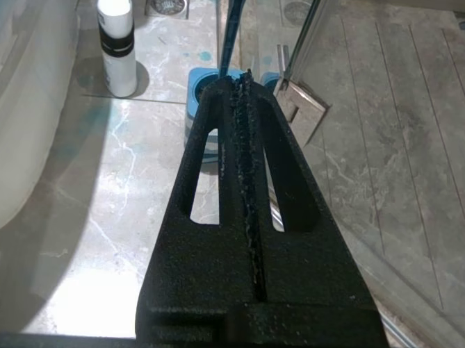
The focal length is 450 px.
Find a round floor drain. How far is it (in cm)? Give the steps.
Pixel: (167, 1)
Endpoints: (150, 3), (185, 3)
Span in the image = 185 − 150 = 35 px
Real span ≈ 8.5 cm
Distance from the camera = focal length × real span ÷ span in the image = 450 × 8.5 ÷ 35 = 109.3 cm
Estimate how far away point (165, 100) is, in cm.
91.4
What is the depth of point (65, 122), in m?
0.861
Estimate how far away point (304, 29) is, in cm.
46.3
